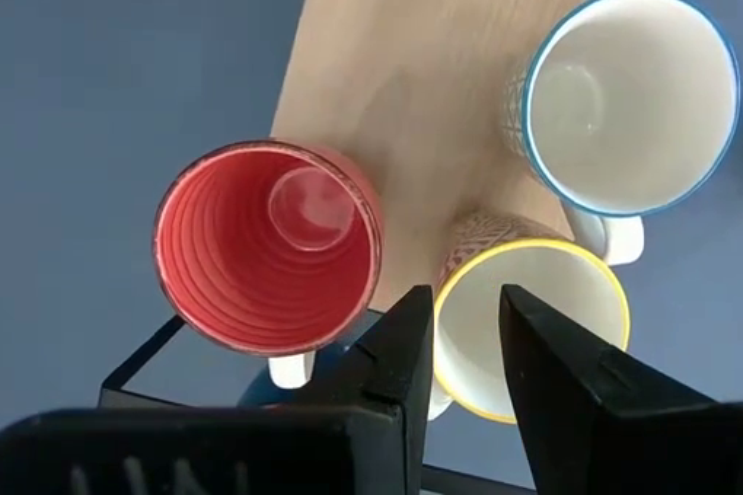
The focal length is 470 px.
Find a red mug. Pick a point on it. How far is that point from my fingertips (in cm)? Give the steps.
Where the fingertips would meet: pixel (477, 313), depth ≈ 10.9 cm
Red mug: pixel (267, 248), depth ≈ 25.3 cm
Ahead = object depth - fingertip depth = 25.3 - 10.9 = 14.4 cm
Right of the fingertips ≈ -10.0 cm
Down from the fingertips ≈ -1.1 cm
Distance = √(ahead² + right² + down²) = √(14.4² + (-10.0)² + (-1.1)²) = 17.6 cm
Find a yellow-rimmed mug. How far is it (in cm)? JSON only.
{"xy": [472, 329], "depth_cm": 21.1}
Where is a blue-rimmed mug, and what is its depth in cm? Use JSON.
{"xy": [631, 102], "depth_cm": 22.2}
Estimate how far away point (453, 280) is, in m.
0.185
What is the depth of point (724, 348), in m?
0.369
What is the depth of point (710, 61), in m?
0.179
